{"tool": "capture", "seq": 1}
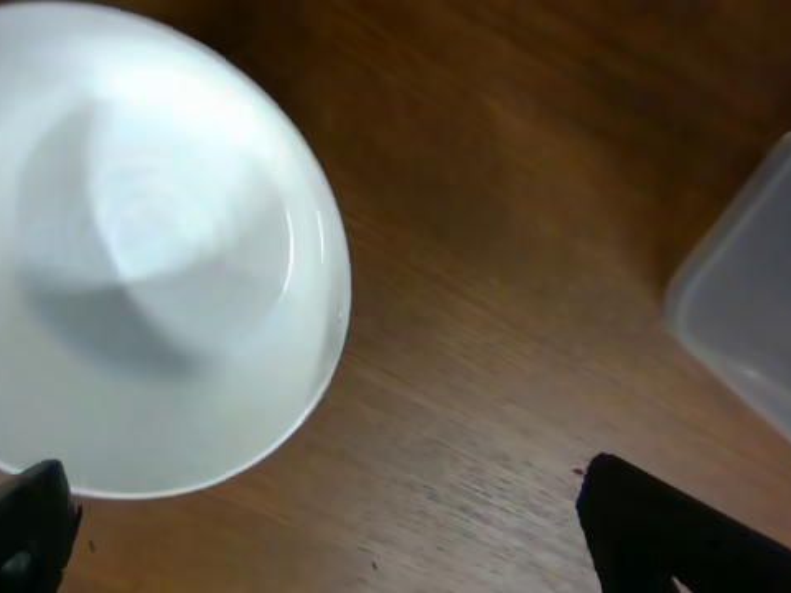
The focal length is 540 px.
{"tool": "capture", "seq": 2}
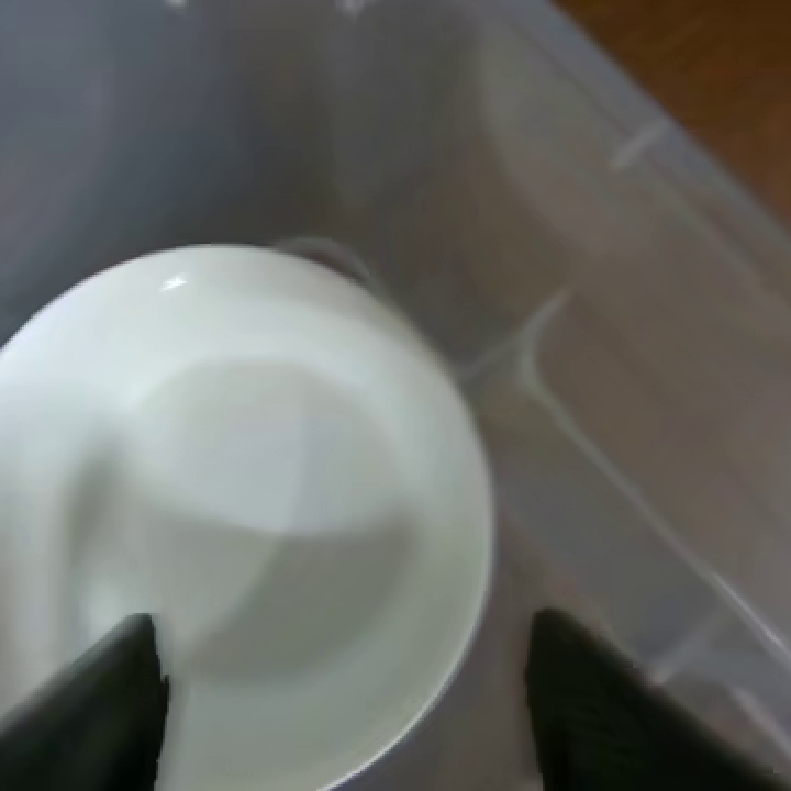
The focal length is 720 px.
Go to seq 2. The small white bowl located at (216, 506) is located 11 centimetres from the end effector's fingertips.
